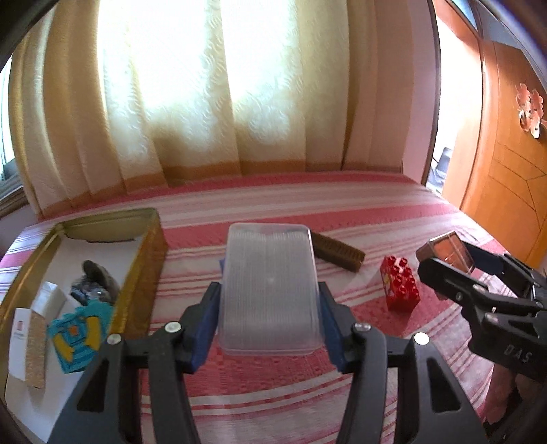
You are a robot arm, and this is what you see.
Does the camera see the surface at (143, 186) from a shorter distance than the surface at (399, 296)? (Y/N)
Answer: N
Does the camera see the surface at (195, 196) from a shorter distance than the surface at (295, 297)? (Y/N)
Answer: N
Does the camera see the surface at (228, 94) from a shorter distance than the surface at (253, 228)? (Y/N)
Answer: N
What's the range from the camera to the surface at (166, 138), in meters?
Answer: approximately 0.35m
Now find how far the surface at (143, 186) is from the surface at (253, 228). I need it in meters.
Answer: approximately 0.36m
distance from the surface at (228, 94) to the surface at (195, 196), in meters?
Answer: approximately 0.20m
